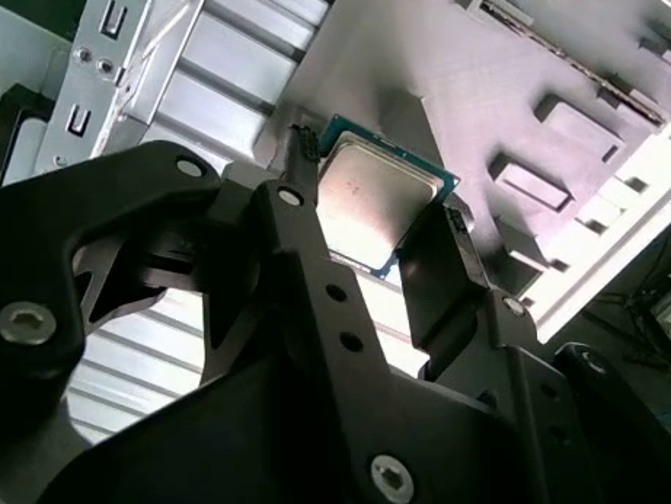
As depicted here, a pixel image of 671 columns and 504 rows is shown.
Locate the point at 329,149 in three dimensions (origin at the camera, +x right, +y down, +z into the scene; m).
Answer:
(-0.001, -0.025, 0.142)

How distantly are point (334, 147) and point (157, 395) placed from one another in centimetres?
43.6

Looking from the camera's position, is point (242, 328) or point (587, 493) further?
point (242, 328)

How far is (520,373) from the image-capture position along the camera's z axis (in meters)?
0.10

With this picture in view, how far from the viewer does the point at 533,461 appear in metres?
0.08

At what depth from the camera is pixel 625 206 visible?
0.41 meters

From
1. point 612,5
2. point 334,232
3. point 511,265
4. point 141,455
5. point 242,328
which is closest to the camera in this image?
point 141,455

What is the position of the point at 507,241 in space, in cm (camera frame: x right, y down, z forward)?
(11.4, -0.7, 38.5)

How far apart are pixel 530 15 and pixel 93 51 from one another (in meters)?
0.25

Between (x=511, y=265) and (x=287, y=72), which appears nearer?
(x=287, y=72)

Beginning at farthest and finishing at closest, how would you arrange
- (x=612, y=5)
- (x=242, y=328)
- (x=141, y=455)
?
(x=612, y=5) → (x=242, y=328) → (x=141, y=455)

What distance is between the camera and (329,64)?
13.54 inches

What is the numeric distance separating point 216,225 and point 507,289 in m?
0.34

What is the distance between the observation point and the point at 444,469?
7.6 centimetres

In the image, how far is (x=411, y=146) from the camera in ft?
1.01

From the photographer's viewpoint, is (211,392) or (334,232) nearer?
(211,392)

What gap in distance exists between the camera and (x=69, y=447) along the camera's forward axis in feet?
0.22

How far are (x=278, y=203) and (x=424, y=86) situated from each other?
0.884 feet

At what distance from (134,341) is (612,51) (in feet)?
1.34

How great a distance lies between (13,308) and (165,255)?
41 millimetres

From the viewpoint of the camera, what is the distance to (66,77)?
18.0 cm

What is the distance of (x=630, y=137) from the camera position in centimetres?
37.1

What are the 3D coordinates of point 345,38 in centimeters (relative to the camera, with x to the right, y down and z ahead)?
(0.6, -12.6, 33.5)
